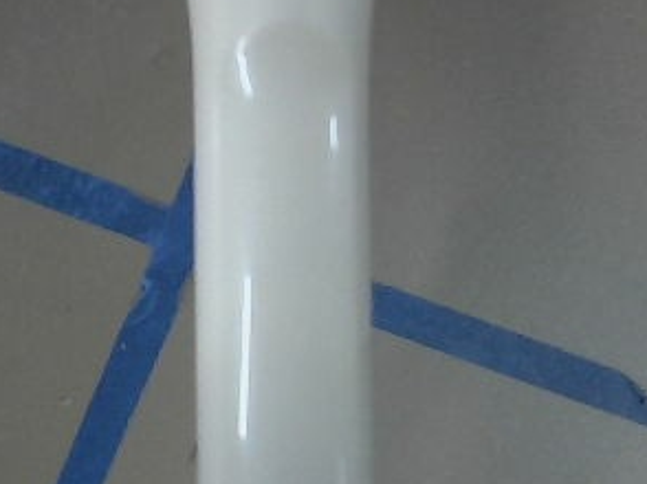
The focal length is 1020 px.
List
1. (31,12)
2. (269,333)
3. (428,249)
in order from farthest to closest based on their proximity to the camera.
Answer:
(428,249) → (31,12) → (269,333)

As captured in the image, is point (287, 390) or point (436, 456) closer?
point (287, 390)

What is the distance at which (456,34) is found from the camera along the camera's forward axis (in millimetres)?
200

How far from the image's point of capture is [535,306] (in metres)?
0.225

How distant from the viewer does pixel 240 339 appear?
0.439ft

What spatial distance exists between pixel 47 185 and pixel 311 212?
0.086 meters

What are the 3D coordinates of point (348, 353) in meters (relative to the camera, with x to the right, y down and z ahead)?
(0.003, 0.015, 0.137)

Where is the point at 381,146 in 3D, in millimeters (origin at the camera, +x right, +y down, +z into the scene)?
(11, -19, 207)

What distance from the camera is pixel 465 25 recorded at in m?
0.200

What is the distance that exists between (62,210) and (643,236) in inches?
4.74

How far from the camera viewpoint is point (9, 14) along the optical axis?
18.8 centimetres

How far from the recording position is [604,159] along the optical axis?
21.5cm

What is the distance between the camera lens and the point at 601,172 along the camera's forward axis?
0.708 ft

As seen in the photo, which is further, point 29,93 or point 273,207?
point 29,93

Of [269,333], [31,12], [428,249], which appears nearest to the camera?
[269,333]

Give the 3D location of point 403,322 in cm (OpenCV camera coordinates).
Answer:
(1.7, 1.7, 22.1)

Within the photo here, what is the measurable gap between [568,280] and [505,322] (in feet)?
0.052

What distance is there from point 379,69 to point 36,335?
90mm

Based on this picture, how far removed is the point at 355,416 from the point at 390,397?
9.1 cm

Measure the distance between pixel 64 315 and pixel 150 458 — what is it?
0.129ft

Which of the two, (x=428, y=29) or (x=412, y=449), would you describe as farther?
(x=412, y=449)

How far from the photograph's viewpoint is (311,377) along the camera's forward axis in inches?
5.28

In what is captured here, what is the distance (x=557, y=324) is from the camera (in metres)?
0.227
